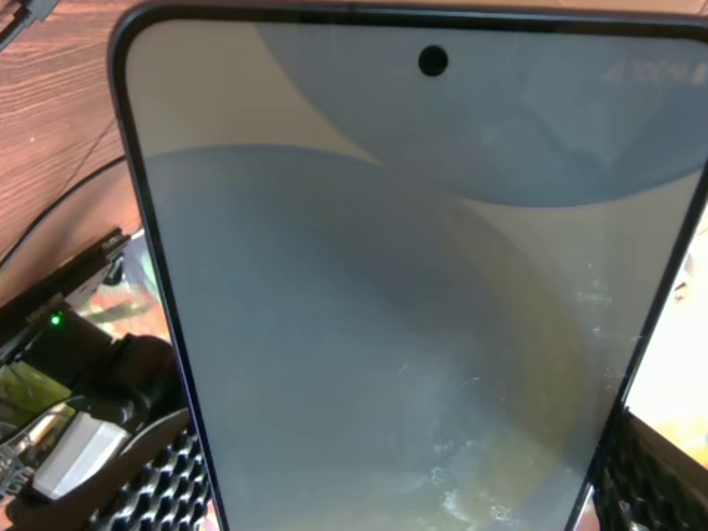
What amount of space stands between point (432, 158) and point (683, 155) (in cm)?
3.3

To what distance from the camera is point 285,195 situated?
0.225ft

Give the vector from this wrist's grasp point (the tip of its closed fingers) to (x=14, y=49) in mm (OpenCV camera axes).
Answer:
(-165, -135, 140)

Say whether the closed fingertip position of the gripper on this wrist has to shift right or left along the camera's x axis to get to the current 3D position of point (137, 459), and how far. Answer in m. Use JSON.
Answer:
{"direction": "left", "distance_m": 0.038}

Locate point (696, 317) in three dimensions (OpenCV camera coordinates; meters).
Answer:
(0.724, 0.111, 0.953)

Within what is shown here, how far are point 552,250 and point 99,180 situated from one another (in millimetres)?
453

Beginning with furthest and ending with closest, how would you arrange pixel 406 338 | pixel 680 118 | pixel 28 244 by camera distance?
pixel 28 244 > pixel 406 338 > pixel 680 118

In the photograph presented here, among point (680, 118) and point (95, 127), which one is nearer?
point (680, 118)

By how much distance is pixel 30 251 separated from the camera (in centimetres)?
42.0

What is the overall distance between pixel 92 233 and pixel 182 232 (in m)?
0.516

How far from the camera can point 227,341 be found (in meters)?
0.081

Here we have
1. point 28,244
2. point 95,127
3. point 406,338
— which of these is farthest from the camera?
point 28,244

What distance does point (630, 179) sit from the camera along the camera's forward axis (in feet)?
0.203

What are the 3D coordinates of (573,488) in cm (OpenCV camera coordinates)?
(4.2, 4.3, 8.9)

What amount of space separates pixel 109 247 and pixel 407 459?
0.567 meters

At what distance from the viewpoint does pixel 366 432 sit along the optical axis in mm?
89

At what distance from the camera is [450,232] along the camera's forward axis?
2.71 inches

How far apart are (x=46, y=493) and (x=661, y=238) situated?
70.4cm

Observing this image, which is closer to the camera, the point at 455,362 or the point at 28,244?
the point at 455,362

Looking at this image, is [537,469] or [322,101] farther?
[537,469]

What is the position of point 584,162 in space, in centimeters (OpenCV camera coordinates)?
(3.1, -1.4, 6.2)

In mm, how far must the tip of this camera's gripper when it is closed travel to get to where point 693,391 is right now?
1254

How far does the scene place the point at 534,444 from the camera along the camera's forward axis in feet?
0.280

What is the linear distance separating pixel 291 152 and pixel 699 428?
138.9cm

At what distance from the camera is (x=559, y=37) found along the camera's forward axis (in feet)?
0.181

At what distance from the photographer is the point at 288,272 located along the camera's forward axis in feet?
0.243

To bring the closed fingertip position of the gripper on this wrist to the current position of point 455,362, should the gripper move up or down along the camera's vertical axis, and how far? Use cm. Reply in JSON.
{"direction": "up", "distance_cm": 1.8}
